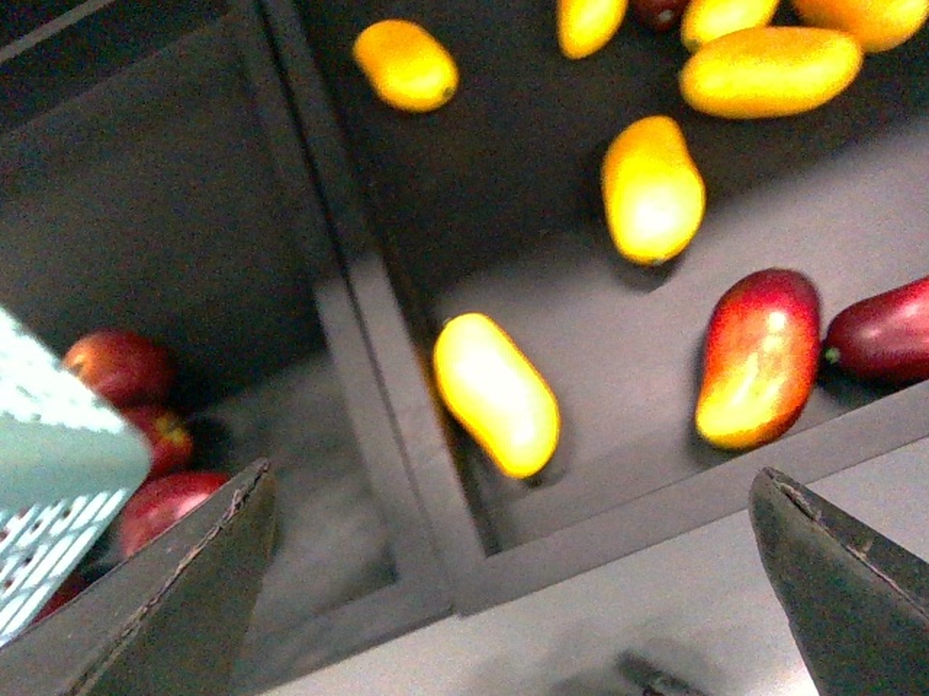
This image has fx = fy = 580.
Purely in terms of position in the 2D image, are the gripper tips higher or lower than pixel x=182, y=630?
The gripper tips are higher in the 2D image.
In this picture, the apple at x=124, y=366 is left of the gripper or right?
Should be left.
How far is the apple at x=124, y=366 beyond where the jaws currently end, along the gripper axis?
The apple at x=124, y=366: 12 inches.
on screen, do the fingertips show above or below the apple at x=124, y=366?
The fingertips appear below the apple at x=124, y=366 in the shot.
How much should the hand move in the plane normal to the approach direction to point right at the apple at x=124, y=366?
The gripper should go 11 inches to the left and 6 inches down.
